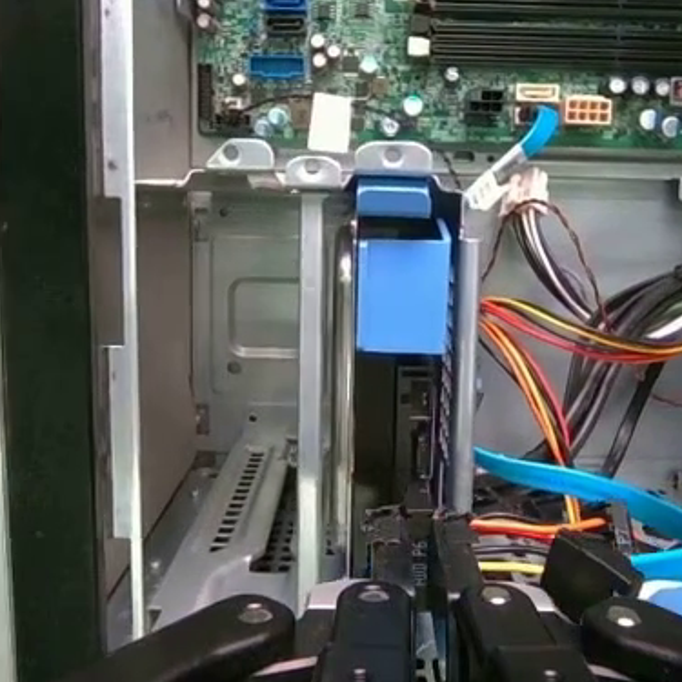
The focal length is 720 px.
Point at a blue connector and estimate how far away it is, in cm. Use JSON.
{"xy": [270, 66], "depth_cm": 29.2}
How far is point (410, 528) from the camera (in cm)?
15.7
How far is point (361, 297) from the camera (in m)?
0.163
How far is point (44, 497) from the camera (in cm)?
15.3
